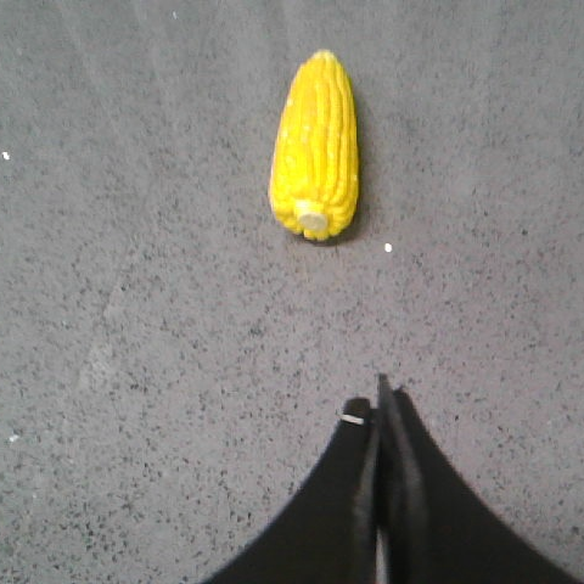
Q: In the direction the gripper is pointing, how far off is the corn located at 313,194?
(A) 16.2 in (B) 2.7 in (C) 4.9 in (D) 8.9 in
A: D
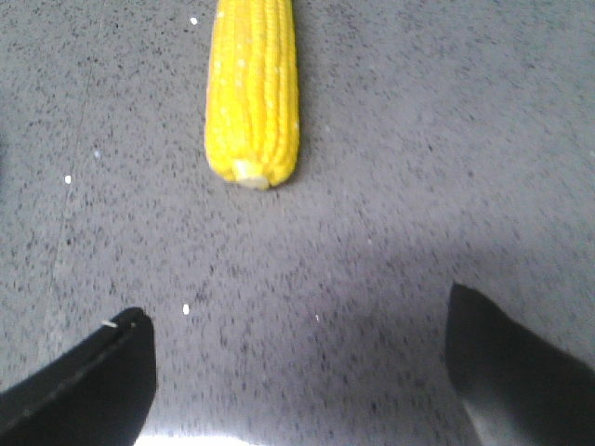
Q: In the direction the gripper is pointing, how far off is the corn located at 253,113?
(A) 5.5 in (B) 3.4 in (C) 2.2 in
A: A
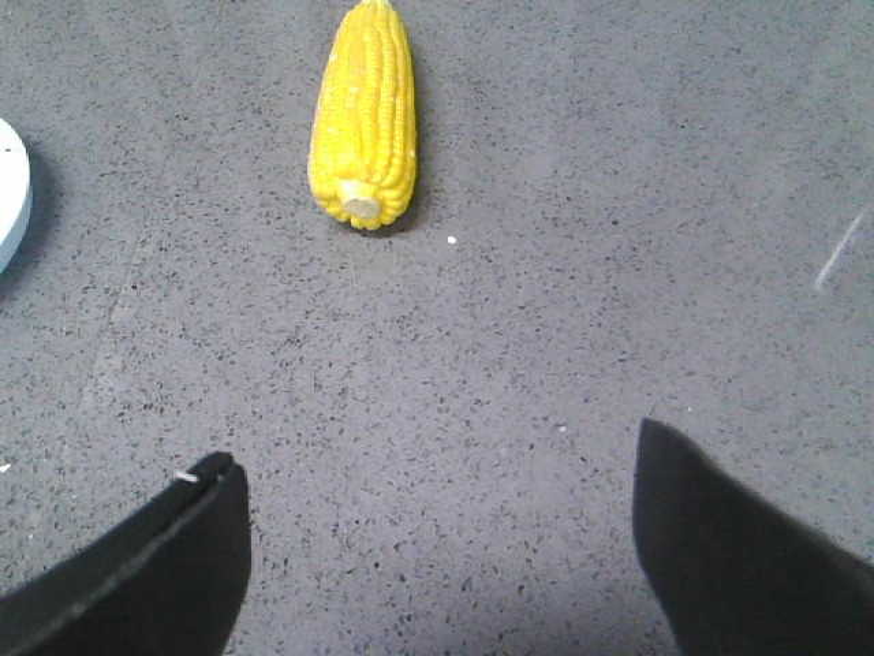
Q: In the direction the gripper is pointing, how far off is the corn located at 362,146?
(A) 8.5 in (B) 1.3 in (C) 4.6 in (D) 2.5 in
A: A
